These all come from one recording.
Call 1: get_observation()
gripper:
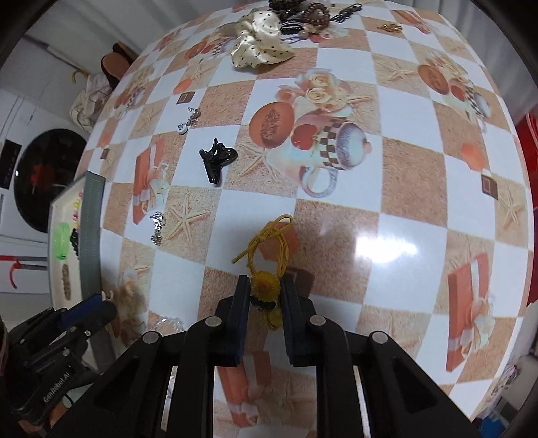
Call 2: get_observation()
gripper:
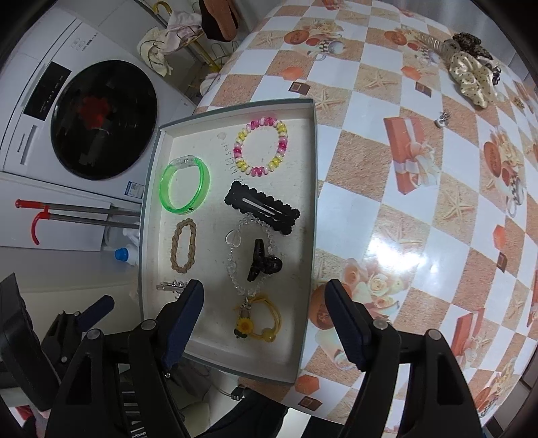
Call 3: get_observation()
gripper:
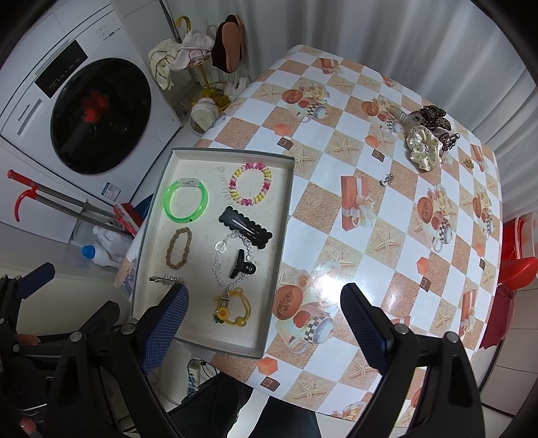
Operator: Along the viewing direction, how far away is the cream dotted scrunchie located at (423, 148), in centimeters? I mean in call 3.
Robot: The camera is 28.5 centimeters from the cream dotted scrunchie located at (423, 148).
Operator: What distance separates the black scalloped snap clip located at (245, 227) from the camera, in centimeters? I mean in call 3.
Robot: The camera is 29.8 centimeters from the black scalloped snap clip located at (245, 227).
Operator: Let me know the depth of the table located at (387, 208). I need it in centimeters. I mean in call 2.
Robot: Somewhere near 18.1 centimeters.
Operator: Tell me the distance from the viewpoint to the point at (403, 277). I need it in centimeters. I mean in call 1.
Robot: I'd say 12.1 centimeters.
